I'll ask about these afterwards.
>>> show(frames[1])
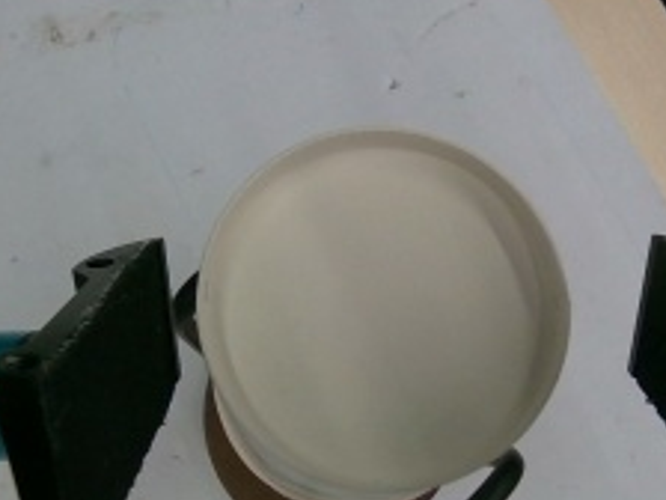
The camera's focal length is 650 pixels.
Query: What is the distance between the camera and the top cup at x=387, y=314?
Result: 0.104 m
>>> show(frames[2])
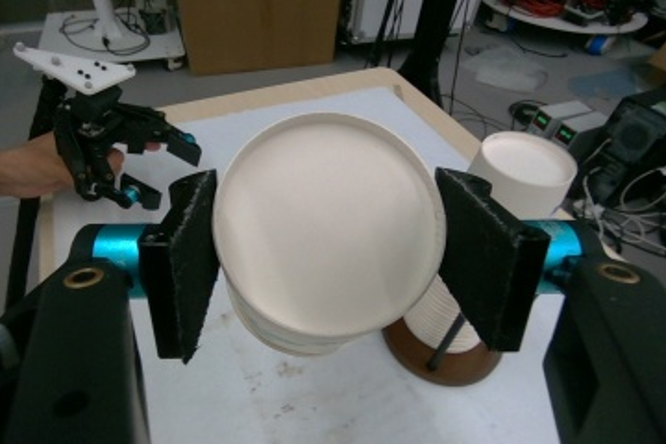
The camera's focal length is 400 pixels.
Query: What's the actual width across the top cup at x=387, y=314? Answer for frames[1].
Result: 0.057 m
